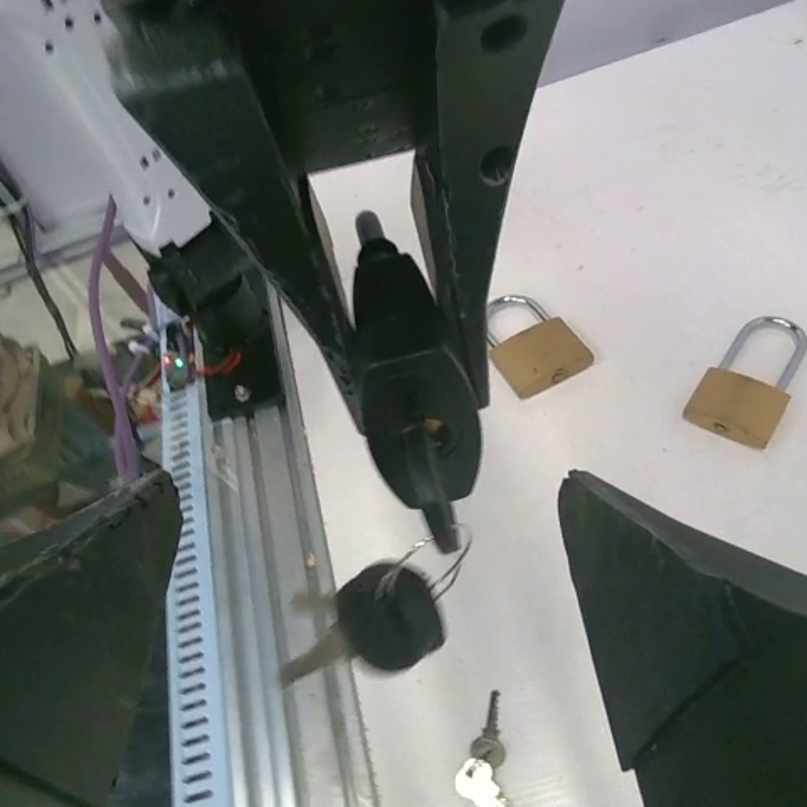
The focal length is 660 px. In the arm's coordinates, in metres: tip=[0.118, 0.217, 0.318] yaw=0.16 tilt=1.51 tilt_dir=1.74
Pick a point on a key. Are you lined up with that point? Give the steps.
Key: at (488, 748)
Going straight down, the gripper lands at: (498, 725)
Error right in the picture: about -0.007 m
Error up in the picture: about -0.012 m
Picture right, in the arm's axes = (cos(yaw), sin(yaw)) = (cos(0.16), sin(0.16)) = (0.987, 0.159)
Picture up, in the arm's axes = (-sin(yaw), cos(yaw)) = (-0.159, 0.987)
Move = error right * picture right + error up * picture up = -0.007 * (0.987, 0.159) + (-0.012) * (-0.159, 0.987) = (-0.005, -0.013) m
New position = tip + move = (0.118, 0.217) + (-0.005, -0.013) = (0.113, 0.204) m
Length of the move = sqrt((-0.005)^2 + (-0.013)^2) = 0.014 m
Lined up (within 0.02 m)? 0.014 < 0.02, so yes
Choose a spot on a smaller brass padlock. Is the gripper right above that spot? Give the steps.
Smaller brass padlock: at (545, 353)
Going straight down, the gripper lands at: (498, 725)
Error right in the picture: about 0.067 m
Error up in the picture: about 0.265 m
Picture right, in the arm's axes = (cos(yaw), sin(yaw)) = (cos(0.16), sin(0.16)) = (0.987, 0.159)
Picture up, in the arm's axes = (-sin(yaw), cos(yaw)) = (-0.159, 0.987)
Move = error right * picture right + error up * picture up = 0.067 * (0.987, 0.159) + 0.265 * (-0.159, 0.987) = (0.024, 0.272) m
New position = tip + move = (0.118, 0.217) + (0.024, 0.272) = (0.142, 0.489) m
Length of the move = sqrt(0.024^2 + 0.272^2) = 0.273 m
Lined up (within 0.02 m)? 0.273 >= 0.02, so no
